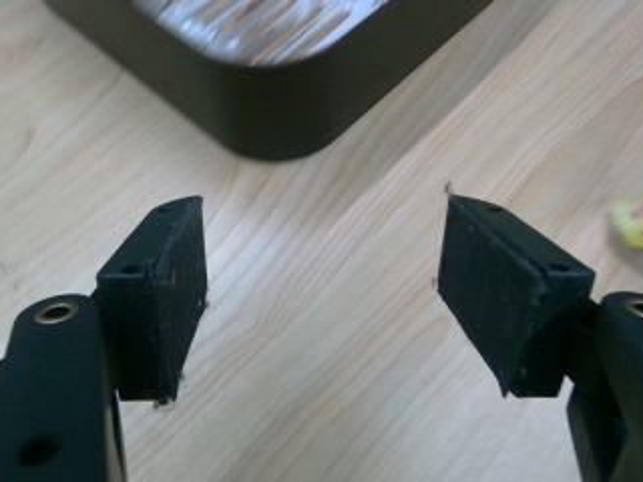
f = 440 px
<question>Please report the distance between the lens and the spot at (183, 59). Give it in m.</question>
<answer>0.190 m</answer>
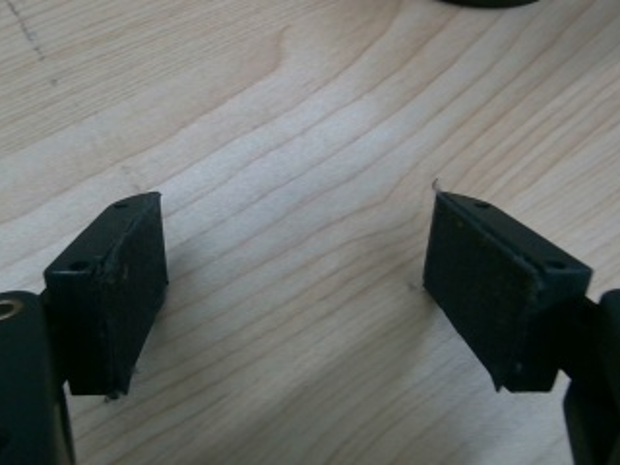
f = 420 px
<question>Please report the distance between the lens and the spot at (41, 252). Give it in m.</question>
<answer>0.099 m</answer>
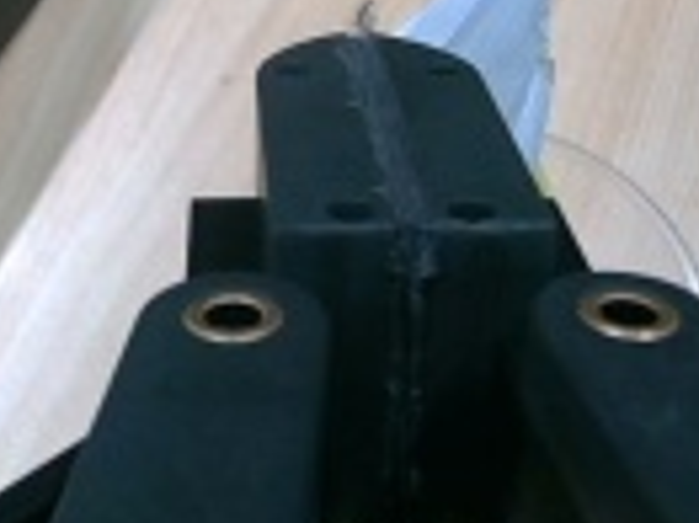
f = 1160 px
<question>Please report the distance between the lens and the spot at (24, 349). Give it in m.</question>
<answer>0.277 m</answer>
